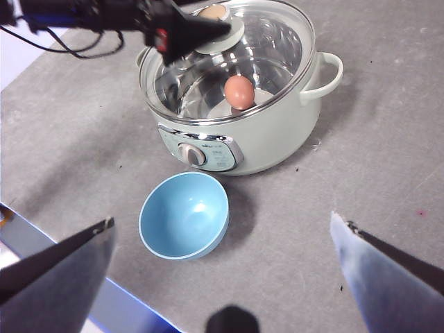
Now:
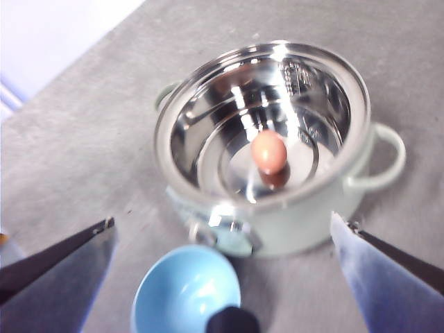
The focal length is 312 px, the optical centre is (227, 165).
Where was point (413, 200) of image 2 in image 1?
[357, 121]
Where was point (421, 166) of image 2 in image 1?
[361, 97]
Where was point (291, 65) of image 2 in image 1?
[250, 20]
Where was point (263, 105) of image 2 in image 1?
[233, 61]
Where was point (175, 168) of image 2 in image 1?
[163, 106]
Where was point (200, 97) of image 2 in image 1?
hidden
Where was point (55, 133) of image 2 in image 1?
[37, 113]
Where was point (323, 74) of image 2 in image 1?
[277, 24]
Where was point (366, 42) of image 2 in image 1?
[311, 10]
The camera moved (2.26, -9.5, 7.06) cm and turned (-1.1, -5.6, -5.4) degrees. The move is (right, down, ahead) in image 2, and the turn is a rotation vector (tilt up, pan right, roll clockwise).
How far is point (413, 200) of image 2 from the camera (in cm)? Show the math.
In image 1: (357, 121)
Lens distortion: small
Without the rotation = (357, 121) rotated by (1.1, 5.6, 5.4) degrees = (399, 127)
Disparity in y = 127 - 200 = -73 px
Pixels from centre = 127 - 165 = -38 px
Depth = (focal length · move down - pixels from centre · move ahead) / disparity = (312 · (-9.5) - (-38) · 7.06) / (-73) = (-2964 - (-268.28)) / (-73) = -2695.72 / (-73) = 36.9 cm
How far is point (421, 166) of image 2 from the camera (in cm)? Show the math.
In image 1: (361, 97)
Lens distortion: small
Without the rotation = (361, 97) rotated by (1.1, 5.6, 5.4) degrees = (406, 102)
Disparity in y = 102 - 166 = -64 px
Pixels from centre = 102 - 165 = -63 px
Depth = (focal length · move down - pixels from centre · move ahead) / disparity = (312 · (-9.5) - (-63) · 7.06) / (-64) = (-2964 - (-444.78)) / (-64) = -2519.22 / (-64) = 39.4 cm
